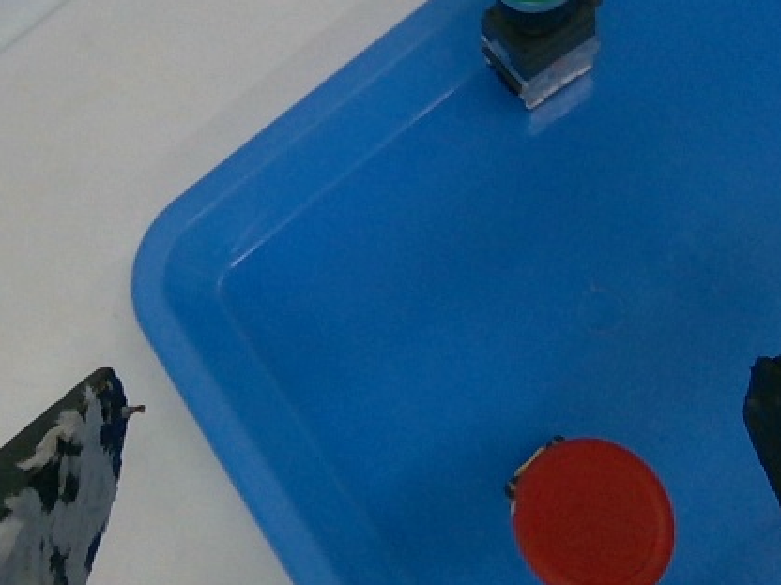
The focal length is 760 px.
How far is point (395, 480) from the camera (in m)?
0.265
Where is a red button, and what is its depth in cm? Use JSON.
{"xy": [594, 522], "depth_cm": 18.1}
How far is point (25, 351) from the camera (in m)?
0.316
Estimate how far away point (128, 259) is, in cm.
31.8
